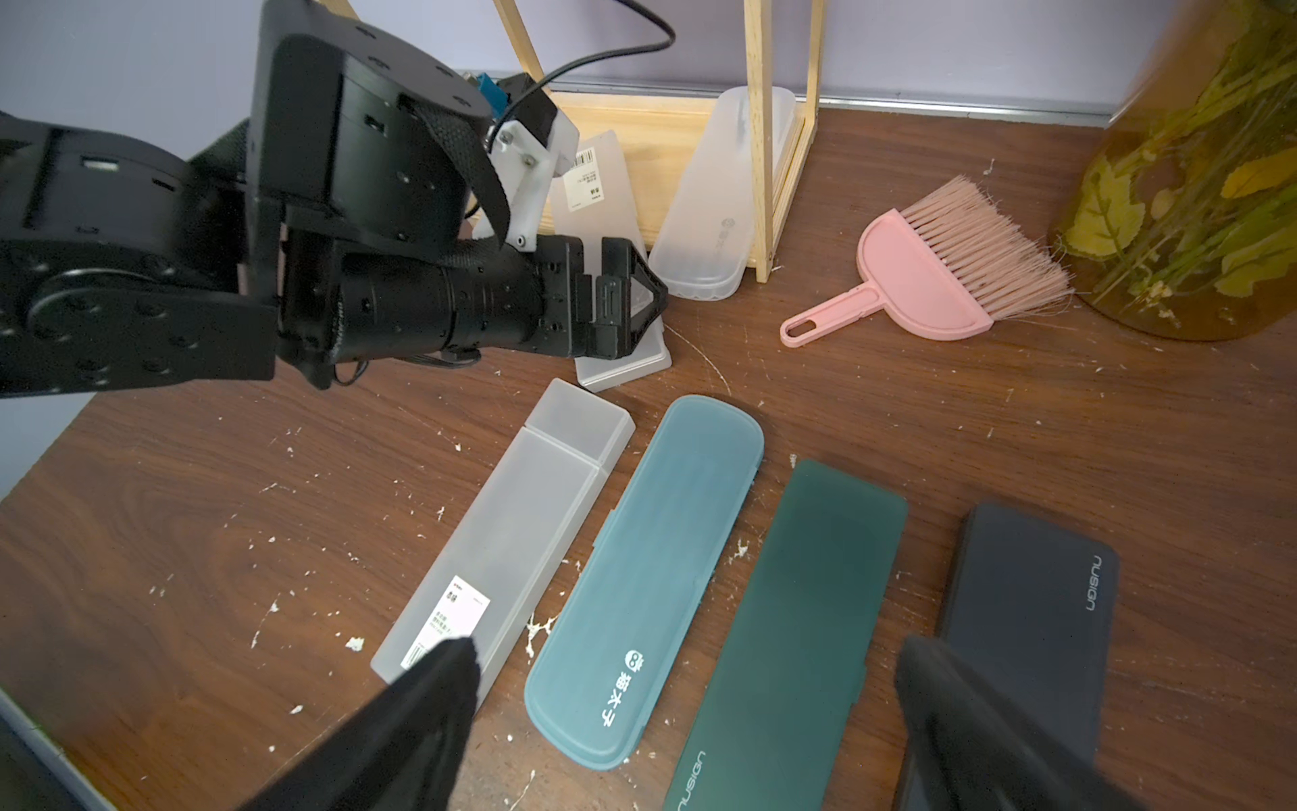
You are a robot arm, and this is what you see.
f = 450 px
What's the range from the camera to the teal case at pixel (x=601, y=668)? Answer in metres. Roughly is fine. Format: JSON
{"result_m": 0.27}
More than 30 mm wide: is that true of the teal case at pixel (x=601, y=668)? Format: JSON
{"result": true}
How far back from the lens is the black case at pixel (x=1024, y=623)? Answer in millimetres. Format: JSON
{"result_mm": 236}
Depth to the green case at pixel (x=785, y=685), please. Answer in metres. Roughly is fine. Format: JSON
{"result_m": 0.25}
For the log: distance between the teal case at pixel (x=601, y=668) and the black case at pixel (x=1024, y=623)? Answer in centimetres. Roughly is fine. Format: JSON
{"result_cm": 23}
